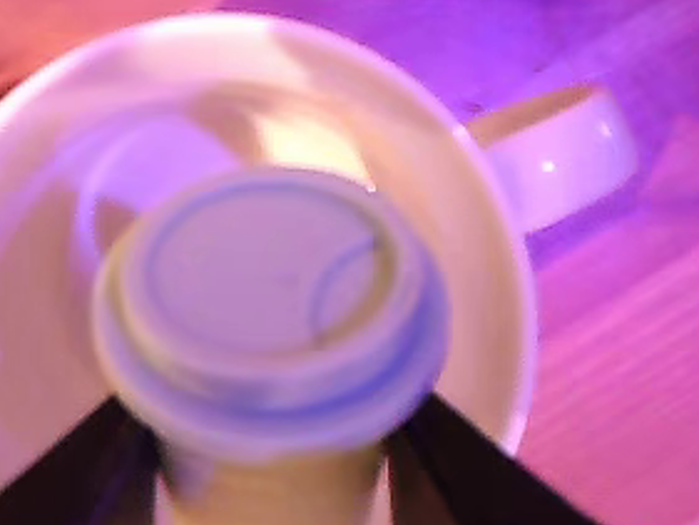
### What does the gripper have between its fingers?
a cup with a pale lid

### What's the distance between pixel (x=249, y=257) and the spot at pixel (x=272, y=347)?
roughly 10mm

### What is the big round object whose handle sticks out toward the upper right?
It is a white mug.

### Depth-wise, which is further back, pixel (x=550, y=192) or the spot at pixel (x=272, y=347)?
pixel (x=550, y=192)

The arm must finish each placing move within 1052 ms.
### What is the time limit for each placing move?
Each placing move must be finished within 1052 ms.

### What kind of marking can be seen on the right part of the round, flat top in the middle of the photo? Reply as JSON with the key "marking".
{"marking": "curved line"}

